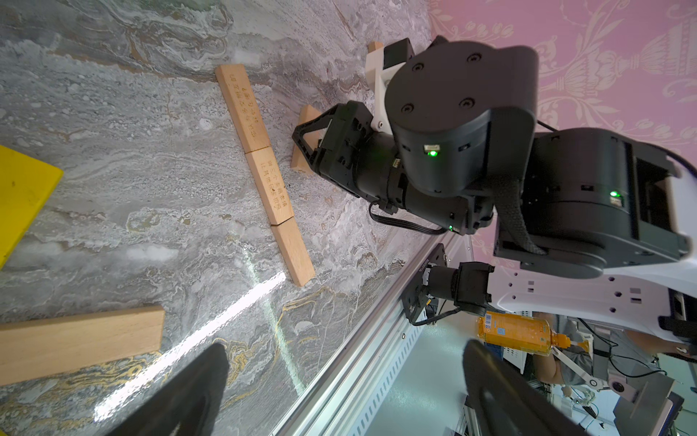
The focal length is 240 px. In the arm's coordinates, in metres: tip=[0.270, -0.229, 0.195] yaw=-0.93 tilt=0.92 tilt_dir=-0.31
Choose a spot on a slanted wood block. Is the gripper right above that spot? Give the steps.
Slanted wood block: at (262, 162)
Going straight down, the gripper lands at: (197, 276)
Error right in the picture ~ 0.054 m
Error up in the picture ~ 0.103 m
Picture right, in the arm's axes = (cos(yaw), sin(yaw)) = (cos(-0.93), sin(-0.93)) = (0.598, -0.802)
Picture up, in the arm's axes = (-sin(yaw), cos(yaw)) = (0.802, 0.598)
Move = error right * picture right + error up * picture up = 0.054 * (0.598, -0.802) + 0.103 * (0.802, 0.598) = (0.115, 0.018) m
New position = tip + move = (0.270, -0.229) + (0.115, 0.018) = (0.385, -0.211) m
Distance to move = sqrt(0.115**2 + 0.018**2) = 0.116 m
Lined up (within 0.02 m)? 0.116 >= 0.02, so no
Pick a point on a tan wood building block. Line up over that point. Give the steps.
Tan wood building block: at (71, 333)
Going straight down, the gripper lands at: (197, 276)
Error right in the picture ~ -0.077 m
Error up in the picture ~ -0.019 m
Picture right, in the arm's axes = (cos(yaw), sin(yaw)) = (cos(-0.93), sin(-0.93)) = (0.598, -0.802)
Picture up, in the arm's axes = (-sin(yaw), cos(yaw)) = (0.802, 0.598)
Move = error right * picture right + error up * picture up = -0.077 * (0.598, -0.802) + (-0.019) * (0.802, 0.598) = (-0.061, 0.050) m
New position = tip + move = (0.270, -0.229) + (-0.061, 0.050) = (0.209, -0.179) m
Distance to move = sqrt((-0.061)**2 + 0.050**2) = 0.079 m
Lined up already (within 0.02 m)? 0.079 >= 0.02, so no
